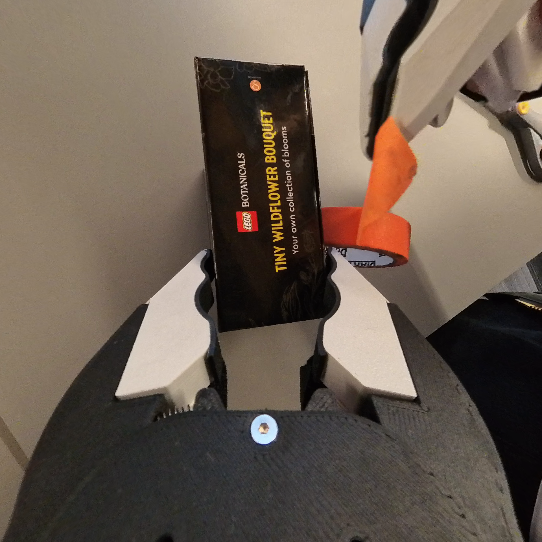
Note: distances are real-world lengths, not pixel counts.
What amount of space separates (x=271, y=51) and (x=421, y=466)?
0.330 metres

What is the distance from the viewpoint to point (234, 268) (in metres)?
0.108

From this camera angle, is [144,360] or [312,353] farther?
[312,353]

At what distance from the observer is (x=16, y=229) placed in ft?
0.596

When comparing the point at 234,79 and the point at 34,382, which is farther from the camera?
the point at 34,382

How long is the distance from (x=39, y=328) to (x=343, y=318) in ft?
0.774

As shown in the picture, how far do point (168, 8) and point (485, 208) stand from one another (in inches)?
16.43

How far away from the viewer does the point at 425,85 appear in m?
0.070

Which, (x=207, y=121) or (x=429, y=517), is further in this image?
(x=207, y=121)

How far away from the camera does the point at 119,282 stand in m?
0.197

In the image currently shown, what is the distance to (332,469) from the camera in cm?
4.4

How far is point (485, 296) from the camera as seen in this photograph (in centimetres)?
31.3

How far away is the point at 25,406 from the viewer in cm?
17.8

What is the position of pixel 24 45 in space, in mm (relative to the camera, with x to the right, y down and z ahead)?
(-204, -187, 188)

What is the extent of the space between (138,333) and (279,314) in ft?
0.196

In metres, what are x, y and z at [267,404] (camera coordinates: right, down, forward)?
(-0.003, 0.130, 0.221)

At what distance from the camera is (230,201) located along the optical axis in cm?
10.8
